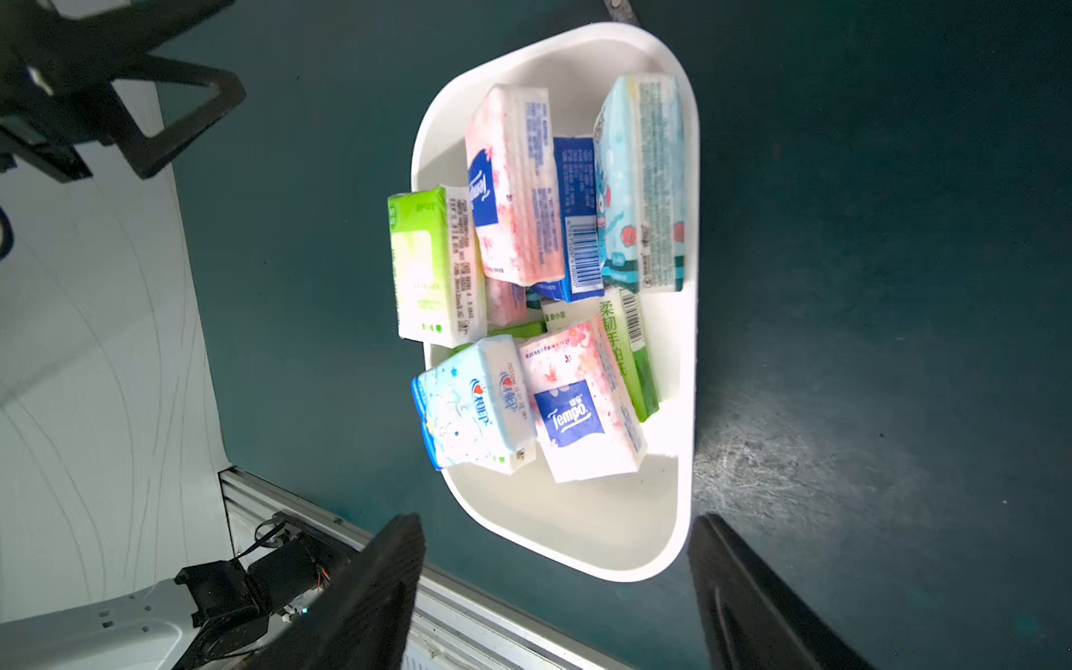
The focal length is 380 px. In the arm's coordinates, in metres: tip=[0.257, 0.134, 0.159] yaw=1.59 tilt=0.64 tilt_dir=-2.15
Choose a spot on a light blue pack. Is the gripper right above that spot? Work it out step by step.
Light blue pack: at (638, 135)
Going straight down, the gripper lands at: (688, 392)
Offset right in the picture ≈ -0.007 m
Offset up in the picture ≈ 0.112 m
Picture right, in the arm's axes = (cos(yaw), sin(yaw)) = (cos(1.59), sin(1.59)) = (-0.019, 1.000)
Picture up, in the arm's axes = (-sin(yaw), cos(yaw)) = (-1.000, -0.019)
Move = offset right · picture right + offset up · picture up = -0.007 · (-0.019, 1.000) + 0.112 · (-1.000, -0.019) = (-0.112, -0.009) m
Goal = tip + move = (0.257, 0.134) + (-0.112, -0.009) = (0.145, 0.125) m
Length of the move = √((-0.112)² + (-0.009)²) = 0.112 m
Lined up (within 0.02 m)? 0.112 ≥ 0.02, so no
